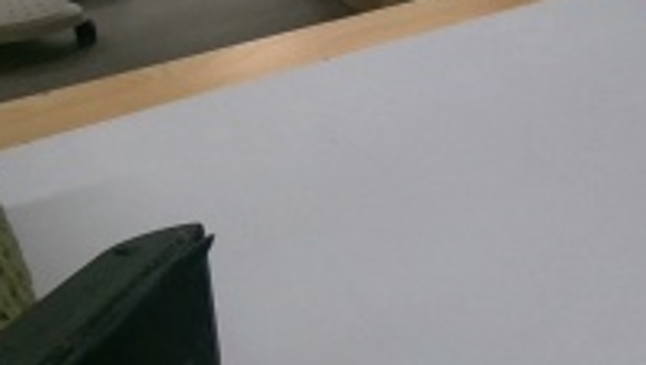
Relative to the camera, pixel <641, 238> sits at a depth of 34.0 cm.
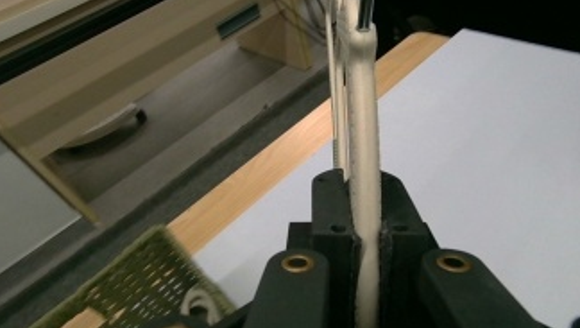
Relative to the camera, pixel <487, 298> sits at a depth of 6.1 cm.
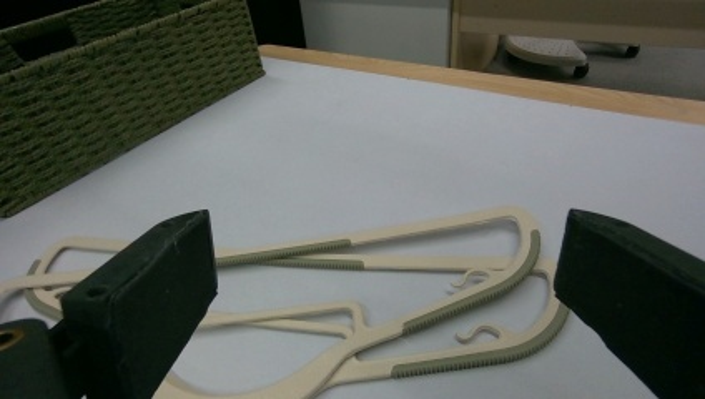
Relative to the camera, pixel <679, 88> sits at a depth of 148.2 cm.
